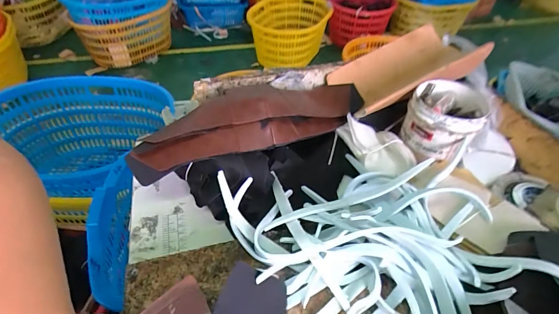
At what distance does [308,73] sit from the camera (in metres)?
0.488

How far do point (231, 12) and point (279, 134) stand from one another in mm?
2200

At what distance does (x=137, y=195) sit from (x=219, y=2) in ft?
7.401

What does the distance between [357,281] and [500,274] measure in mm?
124

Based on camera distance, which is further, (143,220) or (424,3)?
(424,3)

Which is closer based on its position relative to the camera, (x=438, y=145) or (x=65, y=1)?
(x=438, y=145)

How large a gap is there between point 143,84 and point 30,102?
0.444 m

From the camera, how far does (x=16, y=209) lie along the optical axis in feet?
0.810

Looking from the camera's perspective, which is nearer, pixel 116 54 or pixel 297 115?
pixel 297 115

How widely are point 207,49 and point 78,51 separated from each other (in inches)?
34.48

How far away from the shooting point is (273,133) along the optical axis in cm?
39.5

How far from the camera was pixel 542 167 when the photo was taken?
1.428 feet

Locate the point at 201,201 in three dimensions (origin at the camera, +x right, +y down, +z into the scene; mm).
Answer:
(-94, 54, 387)

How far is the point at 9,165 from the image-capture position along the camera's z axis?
0.864 feet

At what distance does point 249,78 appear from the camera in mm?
479

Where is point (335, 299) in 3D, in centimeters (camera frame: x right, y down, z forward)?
(5.0, 13.0, 29.2)

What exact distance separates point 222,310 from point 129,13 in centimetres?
209.9

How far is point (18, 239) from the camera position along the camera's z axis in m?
0.235

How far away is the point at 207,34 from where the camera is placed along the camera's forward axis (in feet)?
7.620

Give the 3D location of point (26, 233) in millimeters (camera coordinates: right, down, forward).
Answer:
(-189, 57, 241)

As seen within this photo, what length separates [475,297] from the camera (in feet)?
0.939

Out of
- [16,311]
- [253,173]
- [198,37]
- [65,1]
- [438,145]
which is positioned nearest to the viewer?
[16,311]

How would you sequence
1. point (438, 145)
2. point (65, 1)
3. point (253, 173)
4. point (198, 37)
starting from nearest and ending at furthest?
point (253, 173), point (438, 145), point (65, 1), point (198, 37)
